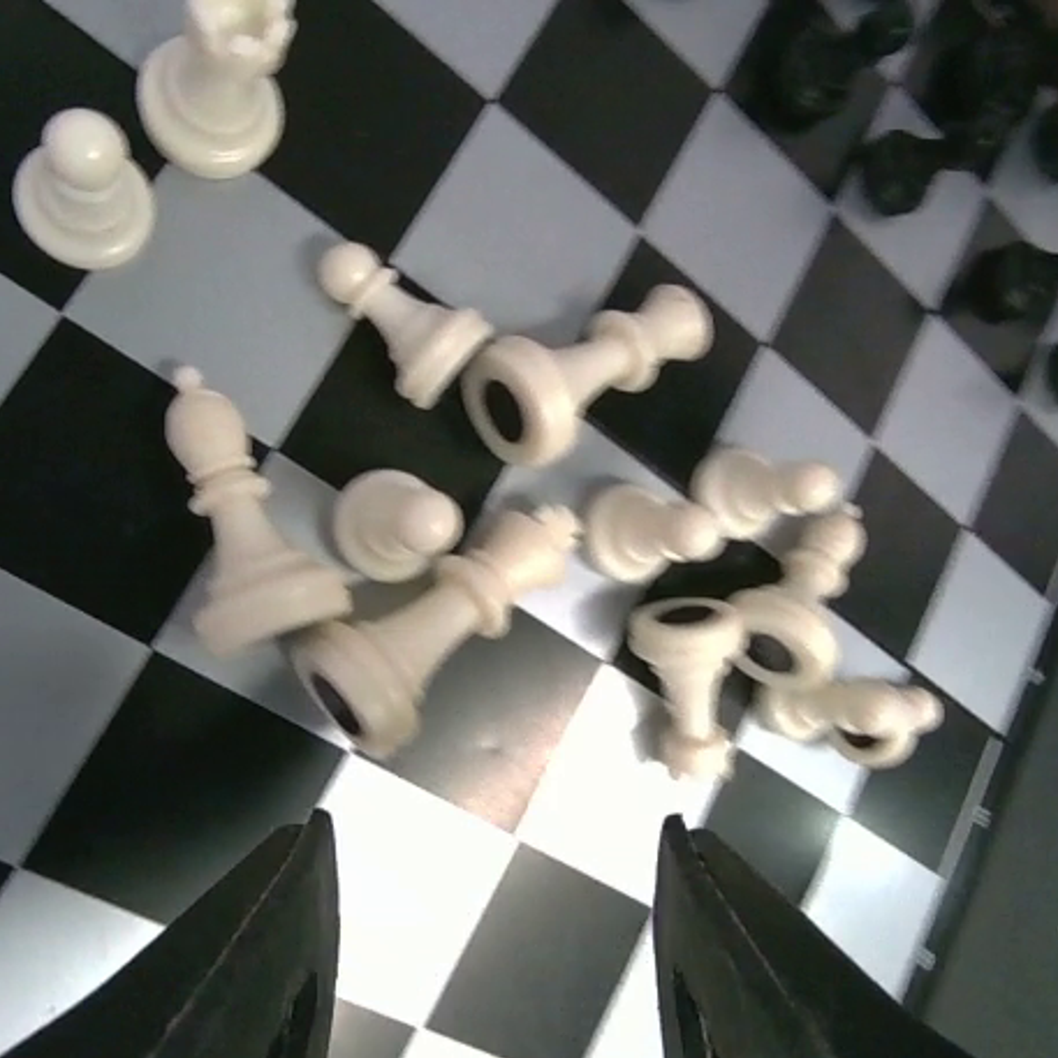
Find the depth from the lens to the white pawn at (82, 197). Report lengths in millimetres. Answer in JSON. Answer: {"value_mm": 105}
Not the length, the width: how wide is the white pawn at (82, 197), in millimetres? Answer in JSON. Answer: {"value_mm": 16}
